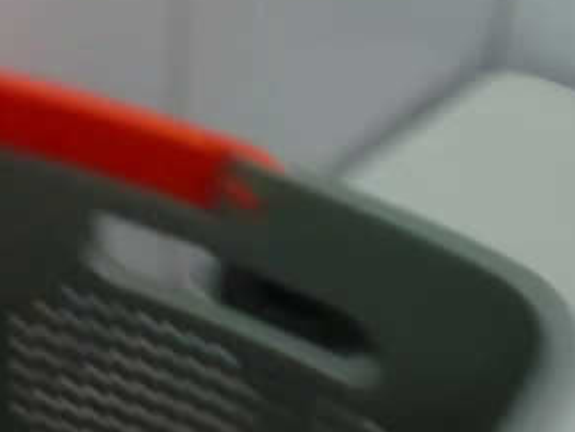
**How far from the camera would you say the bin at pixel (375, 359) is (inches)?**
Roughly 15.4 in from the viewpoint.

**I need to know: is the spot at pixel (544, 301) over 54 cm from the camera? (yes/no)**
no

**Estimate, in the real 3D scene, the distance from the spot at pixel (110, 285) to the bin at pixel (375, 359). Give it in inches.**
Around 3.7 in.

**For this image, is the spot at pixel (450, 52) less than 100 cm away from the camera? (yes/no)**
yes

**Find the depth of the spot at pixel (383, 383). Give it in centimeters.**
It's roughly 37.2 cm from the lens.

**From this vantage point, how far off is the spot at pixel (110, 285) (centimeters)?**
The camera is 41.8 cm from the spot at pixel (110, 285).

